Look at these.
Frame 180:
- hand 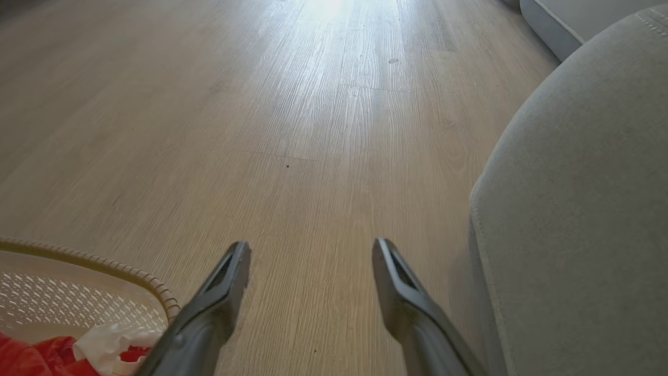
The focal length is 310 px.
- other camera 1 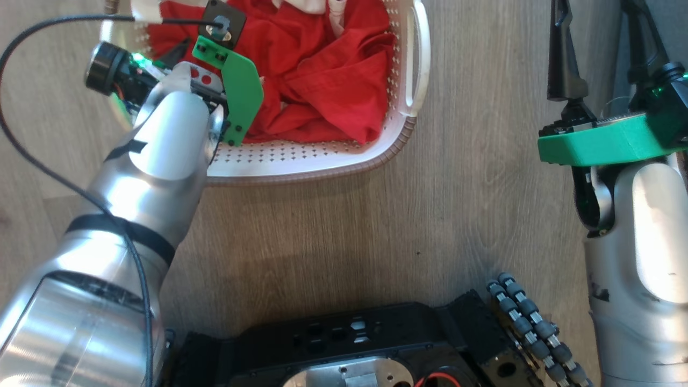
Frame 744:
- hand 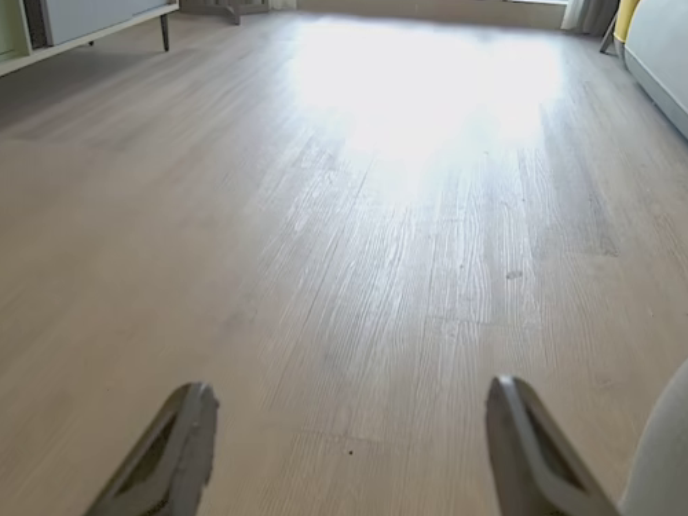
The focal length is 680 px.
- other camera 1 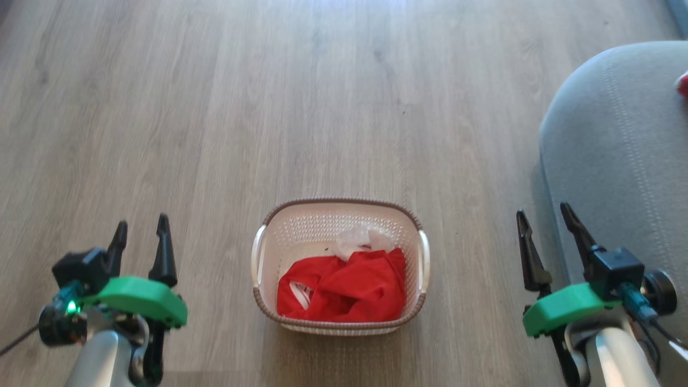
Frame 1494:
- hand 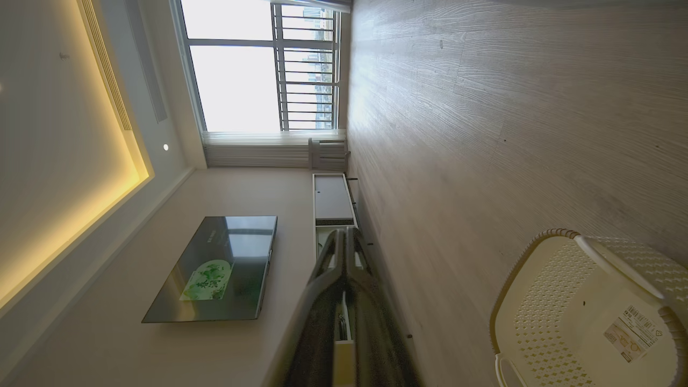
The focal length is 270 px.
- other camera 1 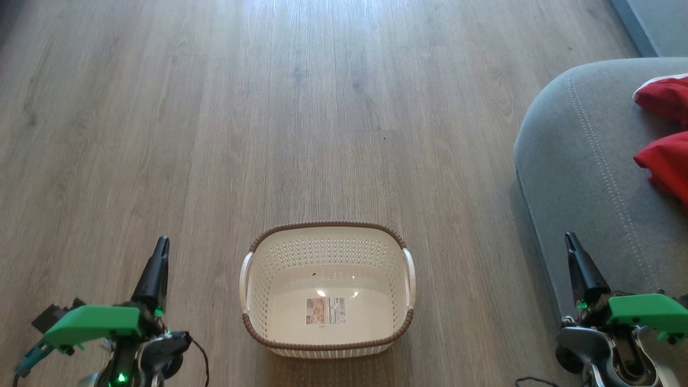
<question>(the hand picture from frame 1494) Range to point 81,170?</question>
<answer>2.416 m</answer>
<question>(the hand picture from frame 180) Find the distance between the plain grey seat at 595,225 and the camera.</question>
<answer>0.201 m</answer>
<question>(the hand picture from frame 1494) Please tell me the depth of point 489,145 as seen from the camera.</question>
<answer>0.752 m</answer>
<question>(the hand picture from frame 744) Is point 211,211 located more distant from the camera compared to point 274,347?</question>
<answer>yes</answer>
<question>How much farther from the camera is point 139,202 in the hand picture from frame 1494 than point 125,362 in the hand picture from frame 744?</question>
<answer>1.960 m</answer>
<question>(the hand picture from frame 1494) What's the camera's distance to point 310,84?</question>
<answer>3.860 m</answer>
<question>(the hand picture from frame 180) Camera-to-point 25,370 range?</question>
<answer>0.249 m</answer>
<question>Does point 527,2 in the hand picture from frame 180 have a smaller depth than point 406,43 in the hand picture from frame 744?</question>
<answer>yes</answer>
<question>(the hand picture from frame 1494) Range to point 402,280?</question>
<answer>1.599 m</answer>
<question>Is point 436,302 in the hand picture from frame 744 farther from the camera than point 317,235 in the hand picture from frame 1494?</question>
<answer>no</answer>
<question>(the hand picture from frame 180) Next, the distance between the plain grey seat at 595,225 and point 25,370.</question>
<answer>0.476 m</answer>
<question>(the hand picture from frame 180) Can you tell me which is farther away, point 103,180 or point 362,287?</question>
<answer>point 103,180</answer>
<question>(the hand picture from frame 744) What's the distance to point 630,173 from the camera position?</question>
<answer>1.694 m</answer>
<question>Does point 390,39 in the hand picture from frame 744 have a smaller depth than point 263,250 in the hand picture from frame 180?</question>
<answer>no</answer>
